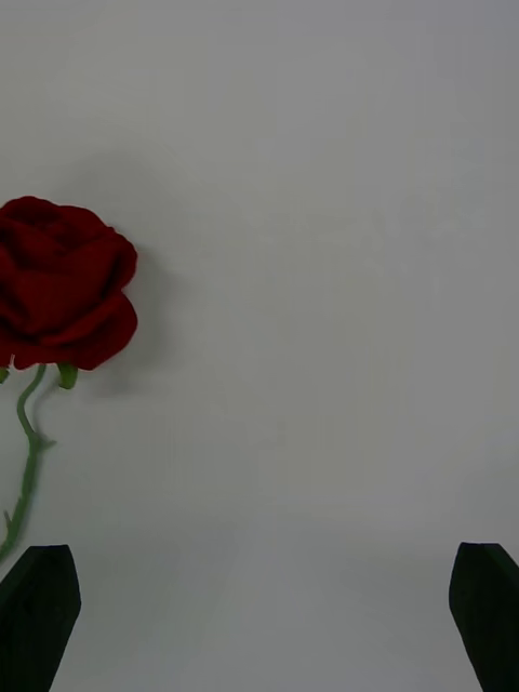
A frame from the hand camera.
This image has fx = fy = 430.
- What distance separates the rose at (65, 281) from the camera? A rough figure will do.
- 19 centimeters.
- If I'm looking through this camera, how far away is the point at (437, 400)? A rough figure will do.
- 23 centimeters.
- What's the camera's distance to the point at (227, 431)? A rough figure will do.
- 25 centimeters.
- What's the 3D distance the point at (105, 378) to the rose at (65, 281)? A rough figure will do.
- 8 centimeters.
- I'd like the distance from the camera to the point at (51, 500). A rough figure will do.
- 27 centimeters.
- Which object lies further away from the lens, the point at (425, 132) or the point at (105, 378)?
- The point at (105, 378).
- Find the distance between the point at (268, 304) and the camera. A rough figure will do.
- 24 centimeters.
